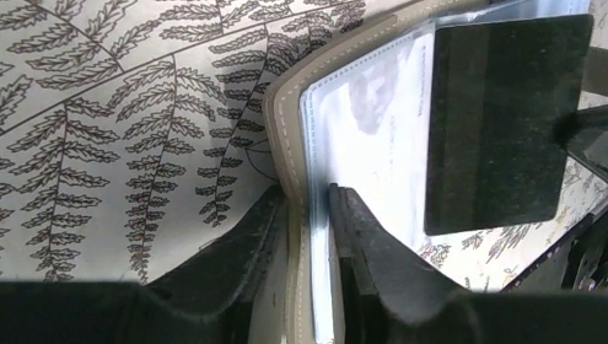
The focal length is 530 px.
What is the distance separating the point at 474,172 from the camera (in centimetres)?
18.9

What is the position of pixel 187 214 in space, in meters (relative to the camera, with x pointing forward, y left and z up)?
(0.134, 0.029, -0.010)

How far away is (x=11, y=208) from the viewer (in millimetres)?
104

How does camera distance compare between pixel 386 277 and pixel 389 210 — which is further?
pixel 389 210

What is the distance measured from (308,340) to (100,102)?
0.105 metres

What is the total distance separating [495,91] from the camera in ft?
0.568

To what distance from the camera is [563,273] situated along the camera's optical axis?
38.0 centimetres

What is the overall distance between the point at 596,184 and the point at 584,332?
1.249 feet

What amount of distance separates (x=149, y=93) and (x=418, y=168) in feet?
0.334

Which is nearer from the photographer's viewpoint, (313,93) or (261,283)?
(261,283)

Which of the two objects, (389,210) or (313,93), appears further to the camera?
(389,210)

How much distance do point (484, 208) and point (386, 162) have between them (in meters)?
0.055

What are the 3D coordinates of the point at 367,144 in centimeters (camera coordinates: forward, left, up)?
(15.7, -1.9, 0.8)

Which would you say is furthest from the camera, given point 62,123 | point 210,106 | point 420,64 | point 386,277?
point 420,64

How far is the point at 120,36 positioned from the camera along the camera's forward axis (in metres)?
0.104

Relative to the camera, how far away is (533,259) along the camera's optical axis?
32.9cm

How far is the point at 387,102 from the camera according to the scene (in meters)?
0.156

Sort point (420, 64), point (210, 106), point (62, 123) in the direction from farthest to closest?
point (420, 64) → point (210, 106) → point (62, 123)

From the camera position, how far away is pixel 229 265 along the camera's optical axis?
3.48 inches

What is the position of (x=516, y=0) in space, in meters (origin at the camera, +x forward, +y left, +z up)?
(0.177, -0.074, 0.059)

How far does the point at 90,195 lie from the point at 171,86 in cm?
2.9

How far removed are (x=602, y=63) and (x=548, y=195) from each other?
8.1 centimetres

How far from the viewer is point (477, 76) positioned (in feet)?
0.556
